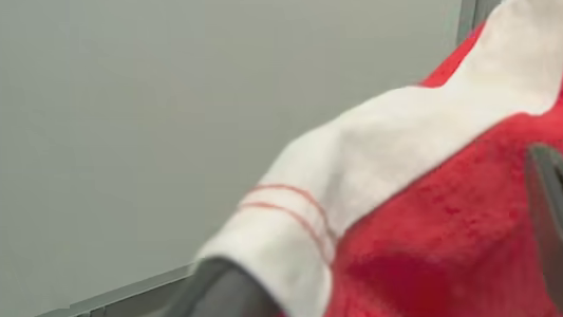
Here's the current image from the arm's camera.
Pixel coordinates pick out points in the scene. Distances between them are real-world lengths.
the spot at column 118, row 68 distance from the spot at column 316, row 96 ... 9 inches
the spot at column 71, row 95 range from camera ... 23 inches
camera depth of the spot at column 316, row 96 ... 27 inches
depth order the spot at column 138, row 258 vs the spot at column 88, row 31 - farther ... the spot at column 138, row 258
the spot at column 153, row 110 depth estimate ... 24 inches
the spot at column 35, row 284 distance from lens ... 26 inches
